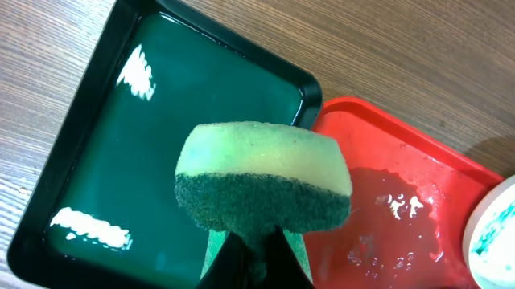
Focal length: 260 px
The physical width of the sponge comes out to 5.8 cm.
